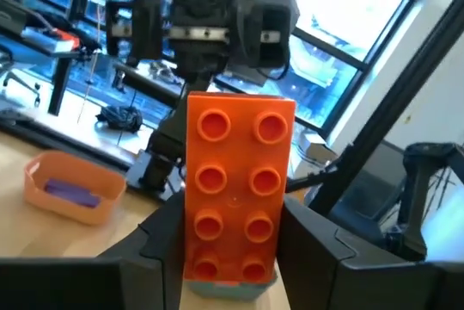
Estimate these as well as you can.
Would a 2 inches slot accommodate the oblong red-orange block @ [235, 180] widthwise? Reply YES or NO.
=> YES.
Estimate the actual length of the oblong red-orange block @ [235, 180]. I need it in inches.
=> Somewhere around 2.5 inches.
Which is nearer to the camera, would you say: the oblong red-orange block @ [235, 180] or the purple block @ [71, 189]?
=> Pretty sure it's the oblong red-orange block.
